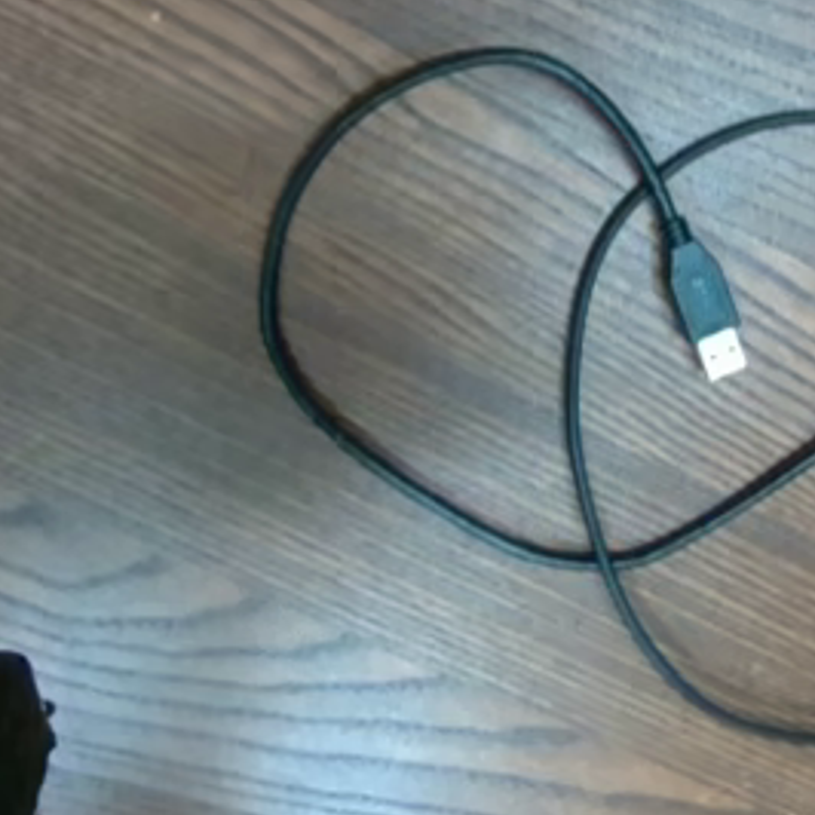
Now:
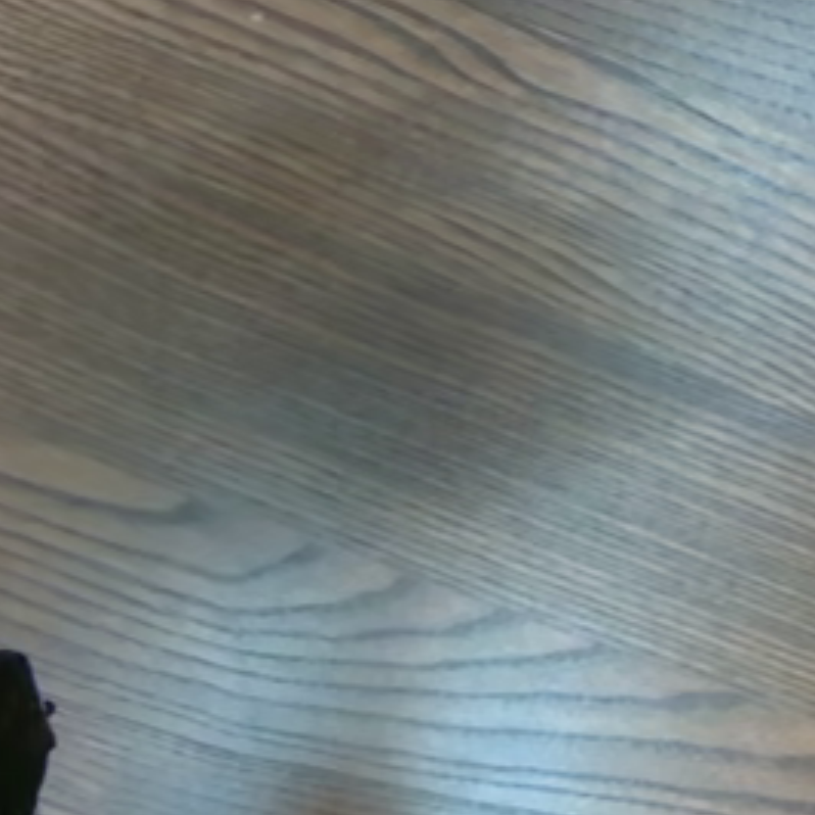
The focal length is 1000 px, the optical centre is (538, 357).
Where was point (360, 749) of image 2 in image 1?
[188, 769]
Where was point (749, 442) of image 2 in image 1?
[606, 487]
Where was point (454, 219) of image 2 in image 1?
[338, 241]
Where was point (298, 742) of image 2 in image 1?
[123, 760]
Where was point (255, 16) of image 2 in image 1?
[153, 16]
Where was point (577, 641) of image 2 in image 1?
[421, 671]
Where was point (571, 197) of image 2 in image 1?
[456, 233]
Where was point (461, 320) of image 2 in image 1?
[334, 342]
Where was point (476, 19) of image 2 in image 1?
[378, 48]
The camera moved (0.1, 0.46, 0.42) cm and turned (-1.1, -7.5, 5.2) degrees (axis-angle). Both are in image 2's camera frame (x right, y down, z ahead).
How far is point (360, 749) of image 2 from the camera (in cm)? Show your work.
Same point in image 1: (188, 769)
Lens distortion: small
Without the rotation = (188, 769) rotated by (1.1, 7.5, -5.2) degrees = (367, 756)
Disparity in x = 367 − 360 = 7 px, too small to triangulate
Estimated depth ≈ 32.0 cm
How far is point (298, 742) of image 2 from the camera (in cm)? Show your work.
Same point in image 1: (123, 760)
Lens distortion: small
Without the rotation = (123, 760) rotated by (1.1, 7.5, -5.2) degrees = (306, 750)
Disparity in x = 306 − 298 = 8 px, too small to triangulate
Estimated depth ≈ 31.9 cm
